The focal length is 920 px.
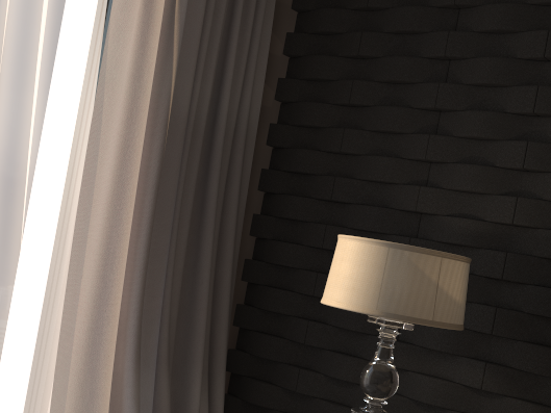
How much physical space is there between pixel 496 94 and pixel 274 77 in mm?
1121

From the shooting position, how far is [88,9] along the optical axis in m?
3.21

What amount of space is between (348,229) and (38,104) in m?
1.31

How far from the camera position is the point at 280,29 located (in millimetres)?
4164

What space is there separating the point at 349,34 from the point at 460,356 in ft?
4.61

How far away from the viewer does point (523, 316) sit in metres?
3.16

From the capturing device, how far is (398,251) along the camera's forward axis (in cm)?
273

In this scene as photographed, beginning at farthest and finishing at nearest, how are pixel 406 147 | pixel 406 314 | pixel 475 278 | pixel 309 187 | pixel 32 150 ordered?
pixel 309 187
pixel 406 147
pixel 475 278
pixel 32 150
pixel 406 314

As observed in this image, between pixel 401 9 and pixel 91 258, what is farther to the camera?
pixel 401 9

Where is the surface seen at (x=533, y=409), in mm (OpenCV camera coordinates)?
(878, 690, 3063)

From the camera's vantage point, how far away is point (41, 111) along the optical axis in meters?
3.10

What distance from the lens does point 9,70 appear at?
2947 millimetres

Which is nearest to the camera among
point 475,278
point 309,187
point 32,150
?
point 32,150

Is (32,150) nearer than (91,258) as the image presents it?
Yes

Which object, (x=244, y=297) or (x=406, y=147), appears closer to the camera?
(x=406, y=147)

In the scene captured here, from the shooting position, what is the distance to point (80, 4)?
10.2 ft

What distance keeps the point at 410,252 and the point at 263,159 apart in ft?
4.91

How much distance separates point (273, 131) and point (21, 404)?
5.15ft

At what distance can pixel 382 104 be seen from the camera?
3.69m

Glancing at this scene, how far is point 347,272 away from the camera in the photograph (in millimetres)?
2806

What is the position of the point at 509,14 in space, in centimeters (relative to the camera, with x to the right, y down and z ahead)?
(85, -70, 337)

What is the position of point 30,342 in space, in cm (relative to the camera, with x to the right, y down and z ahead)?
(-85, 47, 317)

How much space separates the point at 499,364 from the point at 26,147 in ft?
5.85
